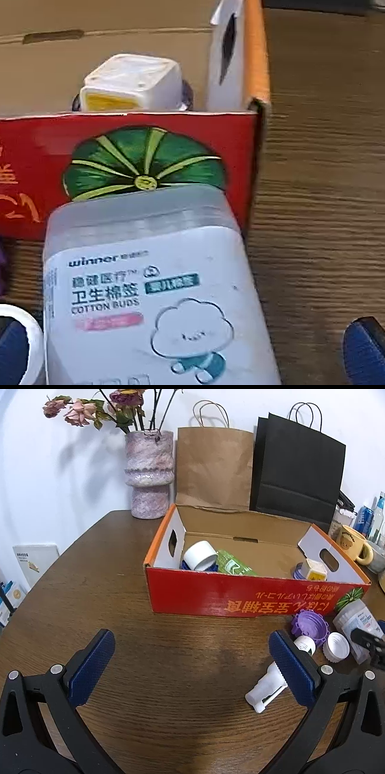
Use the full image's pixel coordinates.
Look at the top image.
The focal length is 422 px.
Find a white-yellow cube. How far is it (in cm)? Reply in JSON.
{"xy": [131, 84], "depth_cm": 19.9}
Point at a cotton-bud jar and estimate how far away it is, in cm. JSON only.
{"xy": [159, 339], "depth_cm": 10.3}
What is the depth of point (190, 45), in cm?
30.7
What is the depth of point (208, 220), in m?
0.129
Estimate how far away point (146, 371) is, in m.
0.097
